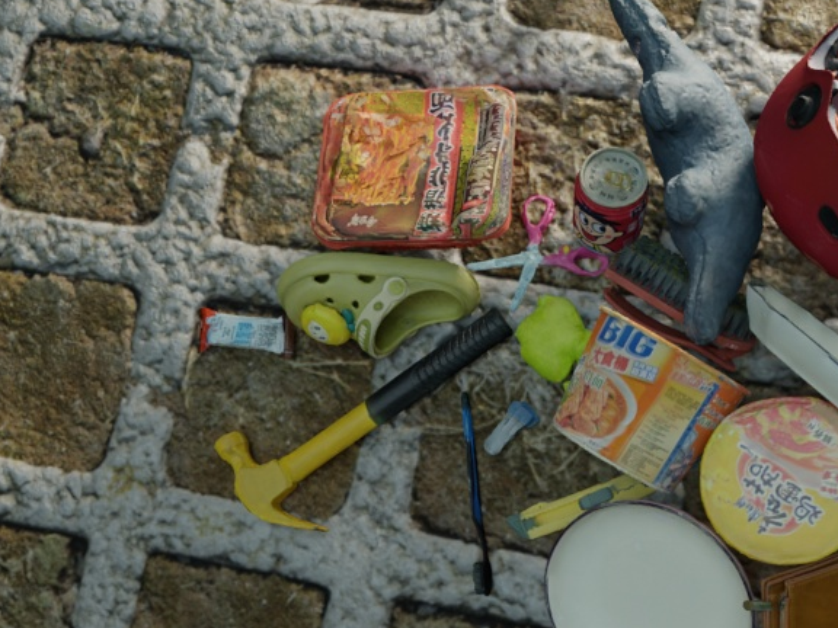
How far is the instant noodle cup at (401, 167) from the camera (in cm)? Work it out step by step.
Edge pixels: (318, 166), (513, 166)
True size across the line of sight ≈ 18.0 cm
Size in the image = 513 − 318 = 195 px
Focal length ≈ 1330 px
Depth = focal length × true size / size in the image = 1330 × 18.0 / 195 = 122.8 cm
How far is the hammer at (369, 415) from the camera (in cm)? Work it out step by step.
Edge pixels: (228, 464), (511, 331)
True size across the line of sight ≈ 29.1 cm
Size in the image = √((511 − 228)² + (464 − 331)²) = 313 px
Depth = focal length × true size / size in the image = 1330 × 29.1 / 313 = 123.7 cm
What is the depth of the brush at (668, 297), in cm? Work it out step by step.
Edge pixels: (609, 258), (753, 341)
True size across the line of sight ≈ 14.9 cm
Size in the image = √((753 − 609)² + (341 − 258)²) = 166 px
Depth = focal length × true size / size in the image = 1330 × 14.9 / 166 = 119.4 cm
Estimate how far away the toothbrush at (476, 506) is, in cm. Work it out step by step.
Edge pixels: (469, 393), (484, 595)
True size across the line of sight ≈ 18.6 cm
Size in the image = √((484 − 469)² + (595 − 393)²) = 203 px
Depth = focal length × true size / size in the image = 1330 × 18.6 / 203 = 121.9 cm
